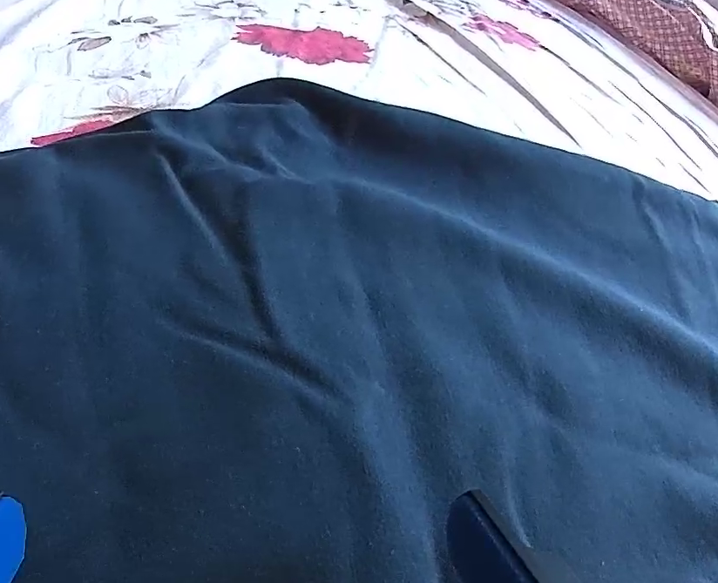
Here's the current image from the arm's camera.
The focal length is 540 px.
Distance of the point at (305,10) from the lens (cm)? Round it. 43 cm from the camera.
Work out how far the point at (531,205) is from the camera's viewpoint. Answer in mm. Approximately 249 mm.
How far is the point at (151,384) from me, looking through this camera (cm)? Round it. 13 cm.
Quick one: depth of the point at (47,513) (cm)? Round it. The point at (47,513) sits about 10 cm away.
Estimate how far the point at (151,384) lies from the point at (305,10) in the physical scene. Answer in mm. roughly 402 mm
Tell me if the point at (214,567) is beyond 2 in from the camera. Yes.
